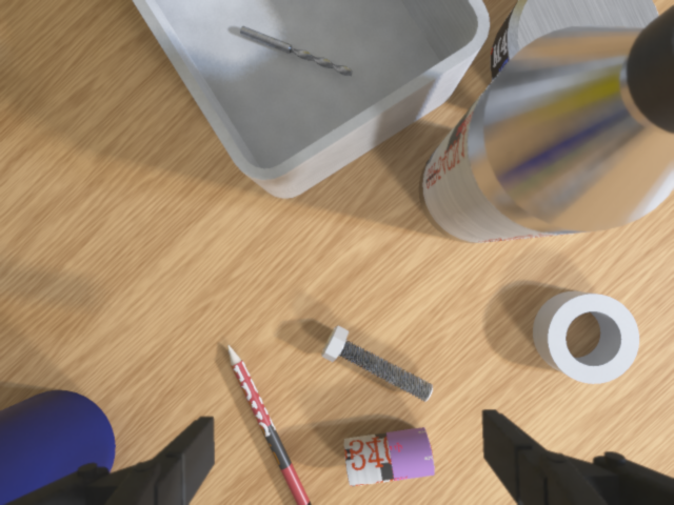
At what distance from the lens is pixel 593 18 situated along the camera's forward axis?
21.4 centimetres

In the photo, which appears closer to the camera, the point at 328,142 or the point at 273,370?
the point at 328,142

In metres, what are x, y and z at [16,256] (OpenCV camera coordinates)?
(-0.211, 0.002, 0.258)

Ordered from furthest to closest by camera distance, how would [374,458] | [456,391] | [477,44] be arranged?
[456,391], [374,458], [477,44]

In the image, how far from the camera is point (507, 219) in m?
0.149

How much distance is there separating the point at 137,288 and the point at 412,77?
0.223 metres

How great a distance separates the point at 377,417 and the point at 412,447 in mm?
31

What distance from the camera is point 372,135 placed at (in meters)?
0.220

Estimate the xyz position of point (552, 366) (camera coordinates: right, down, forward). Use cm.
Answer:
(13.3, 7.1, 24.3)

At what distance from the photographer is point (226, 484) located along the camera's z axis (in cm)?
25.3

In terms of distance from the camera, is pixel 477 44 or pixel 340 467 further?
pixel 340 467

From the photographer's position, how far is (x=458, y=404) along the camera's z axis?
0.817 ft

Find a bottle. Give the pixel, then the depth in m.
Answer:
(561,139), 0.110 m

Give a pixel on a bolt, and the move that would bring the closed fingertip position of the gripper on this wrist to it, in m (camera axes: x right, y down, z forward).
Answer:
[374, 364], offset (0.019, 0.002, 0.097)

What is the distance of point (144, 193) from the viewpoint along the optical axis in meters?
0.256

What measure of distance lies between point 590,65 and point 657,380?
9.22 inches

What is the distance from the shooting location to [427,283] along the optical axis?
0.821 feet

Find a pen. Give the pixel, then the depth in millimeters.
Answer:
(269, 429), 245 millimeters

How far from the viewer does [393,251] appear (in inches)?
9.89

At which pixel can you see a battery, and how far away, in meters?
(389, 457), 0.225 meters

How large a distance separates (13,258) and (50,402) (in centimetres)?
9.8
